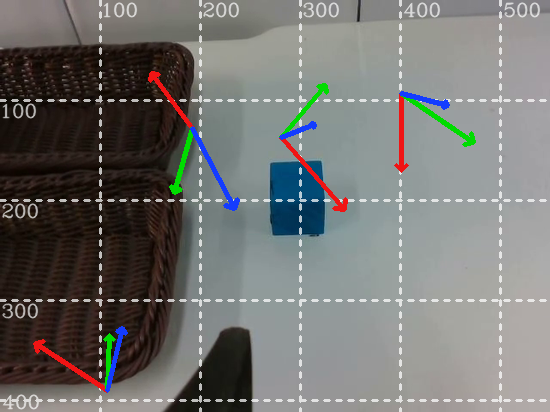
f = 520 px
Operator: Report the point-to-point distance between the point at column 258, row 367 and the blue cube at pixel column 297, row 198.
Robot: Estimated: 14.5 centimeters.
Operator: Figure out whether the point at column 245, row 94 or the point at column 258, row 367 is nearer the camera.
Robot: The point at column 258, row 367 is nearer.
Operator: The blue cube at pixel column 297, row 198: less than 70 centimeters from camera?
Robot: Yes
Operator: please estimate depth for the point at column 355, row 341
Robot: Close to 41.2 centimeters.
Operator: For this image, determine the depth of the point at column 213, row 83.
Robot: About 65.0 centimeters from the camera.
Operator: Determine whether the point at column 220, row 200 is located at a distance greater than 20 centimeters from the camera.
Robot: Yes
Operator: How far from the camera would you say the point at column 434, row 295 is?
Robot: It's 43.6 centimeters away.
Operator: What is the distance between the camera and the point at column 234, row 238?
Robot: Estimated at 48.9 centimeters.
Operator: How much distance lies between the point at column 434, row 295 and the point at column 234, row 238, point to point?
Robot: About 18.4 centimeters, straight-line.
